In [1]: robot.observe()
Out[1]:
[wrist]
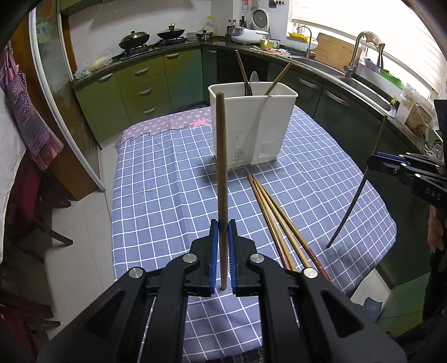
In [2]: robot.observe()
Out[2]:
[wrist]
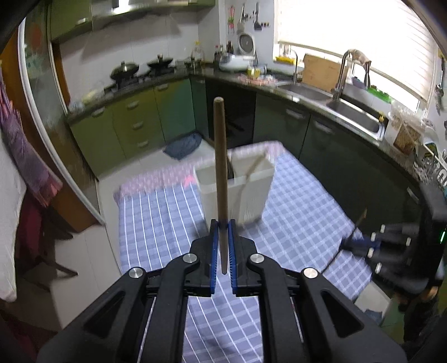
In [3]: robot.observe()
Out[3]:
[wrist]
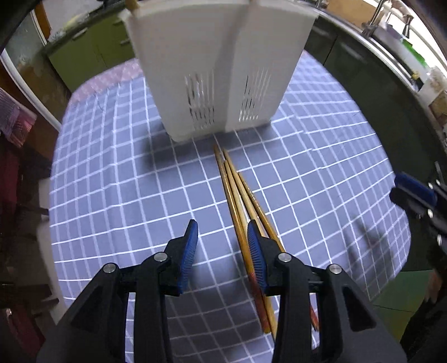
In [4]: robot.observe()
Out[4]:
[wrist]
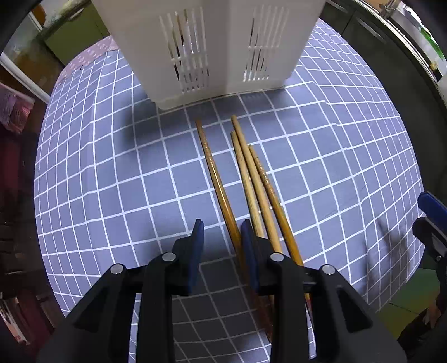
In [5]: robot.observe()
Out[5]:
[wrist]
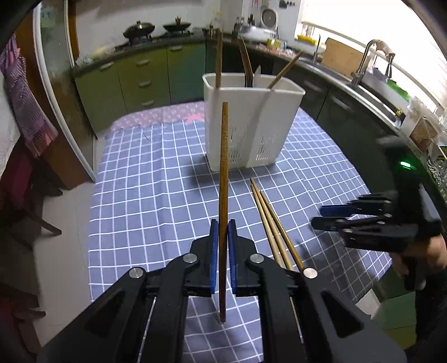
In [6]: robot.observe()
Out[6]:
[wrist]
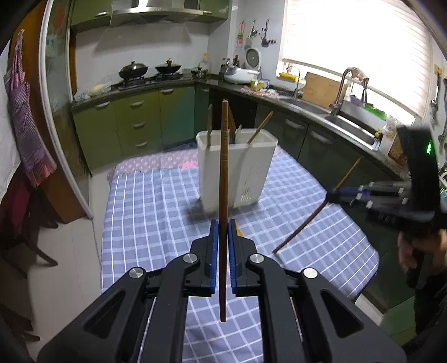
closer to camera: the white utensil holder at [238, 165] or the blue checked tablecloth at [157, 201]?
The white utensil holder
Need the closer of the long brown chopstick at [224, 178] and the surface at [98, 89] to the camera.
The long brown chopstick at [224, 178]
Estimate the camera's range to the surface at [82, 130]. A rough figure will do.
1139 millimetres
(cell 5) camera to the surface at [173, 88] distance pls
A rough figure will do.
1513 millimetres
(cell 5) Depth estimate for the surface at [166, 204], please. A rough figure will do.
264 millimetres
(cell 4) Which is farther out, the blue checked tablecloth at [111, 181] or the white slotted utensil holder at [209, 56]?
The blue checked tablecloth
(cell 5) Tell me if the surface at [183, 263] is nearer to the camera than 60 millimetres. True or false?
False
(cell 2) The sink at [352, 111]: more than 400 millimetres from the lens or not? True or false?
True
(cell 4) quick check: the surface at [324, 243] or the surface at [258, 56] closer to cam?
The surface at [258, 56]
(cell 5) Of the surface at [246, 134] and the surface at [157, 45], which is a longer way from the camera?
The surface at [157, 45]
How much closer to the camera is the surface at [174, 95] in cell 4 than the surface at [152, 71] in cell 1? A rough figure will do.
1127 millimetres
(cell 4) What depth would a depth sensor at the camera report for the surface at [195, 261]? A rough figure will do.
78 millimetres
